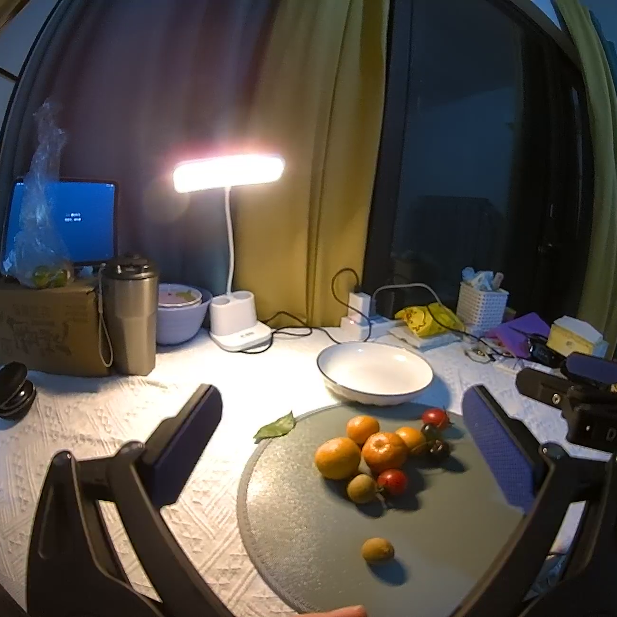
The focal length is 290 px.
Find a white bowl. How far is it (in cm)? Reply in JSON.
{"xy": [369, 373], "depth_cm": 45.3}
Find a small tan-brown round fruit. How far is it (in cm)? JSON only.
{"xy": [377, 549], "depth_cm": 15.6}
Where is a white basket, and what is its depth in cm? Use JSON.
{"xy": [480, 309], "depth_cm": 62.3}
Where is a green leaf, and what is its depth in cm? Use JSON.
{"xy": [276, 429], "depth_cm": 30.6}
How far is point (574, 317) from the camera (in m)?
0.84
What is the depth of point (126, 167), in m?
0.39
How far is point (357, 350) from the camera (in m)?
0.50
